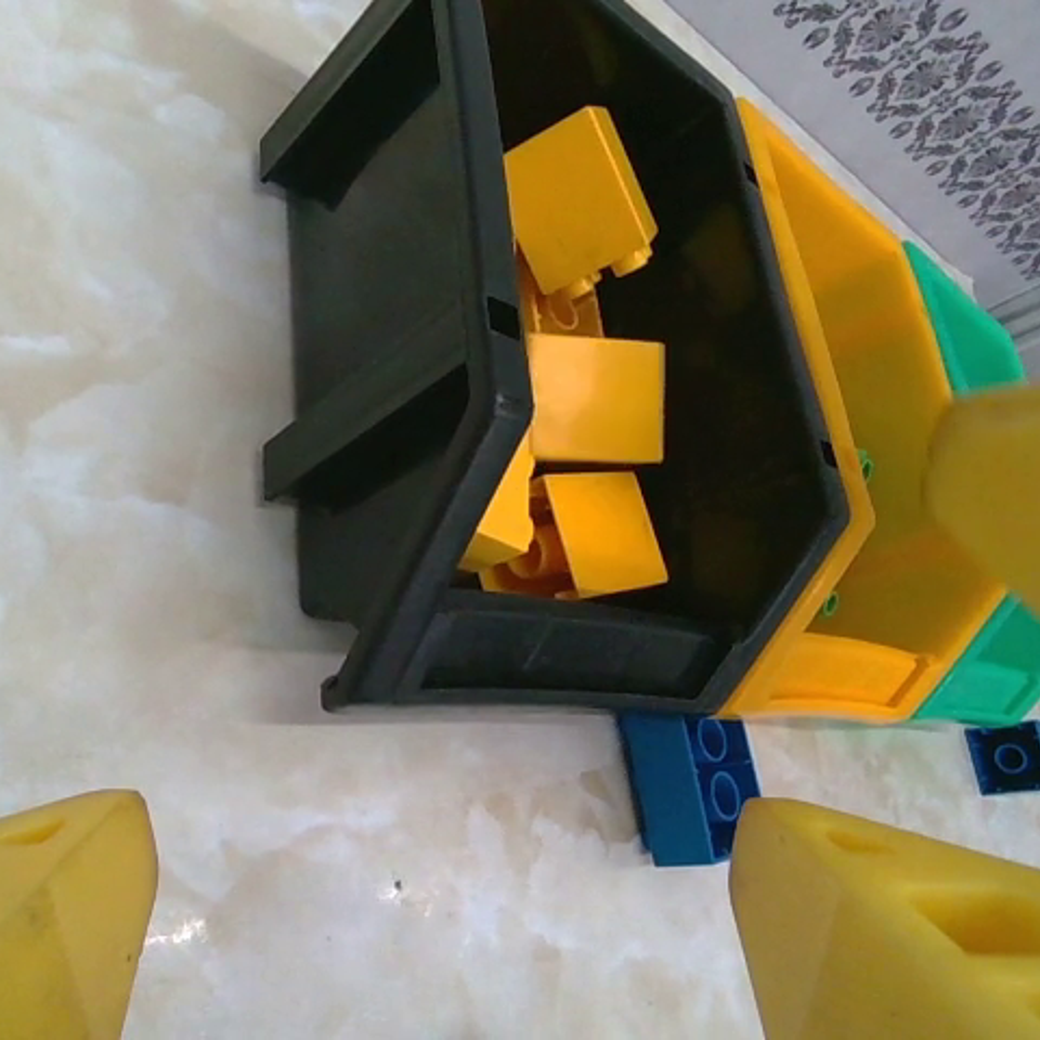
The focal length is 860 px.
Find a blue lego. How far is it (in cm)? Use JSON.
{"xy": [694, 778], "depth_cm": 22.7}
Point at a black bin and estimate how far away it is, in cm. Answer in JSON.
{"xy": [386, 152], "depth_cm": 19.0}
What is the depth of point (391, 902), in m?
0.183
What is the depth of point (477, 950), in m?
0.193
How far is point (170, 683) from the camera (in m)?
0.167
